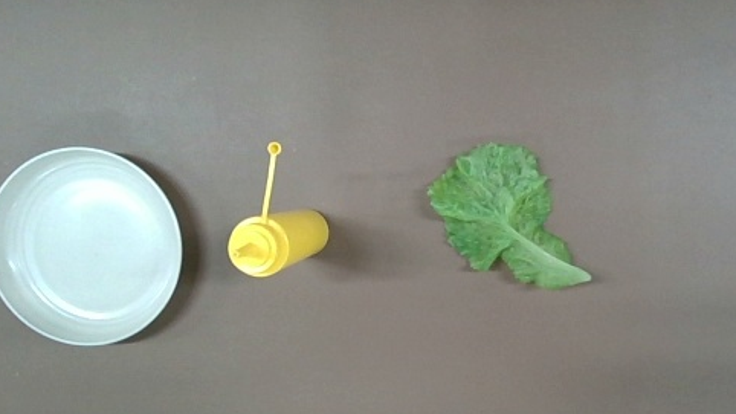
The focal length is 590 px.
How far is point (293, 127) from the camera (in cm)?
59.1
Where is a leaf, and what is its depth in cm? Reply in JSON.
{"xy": [492, 199], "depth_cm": 57.4}
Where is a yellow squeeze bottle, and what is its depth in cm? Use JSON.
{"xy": [267, 242], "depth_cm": 44.9}
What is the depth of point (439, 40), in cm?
58.1
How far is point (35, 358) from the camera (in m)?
0.62
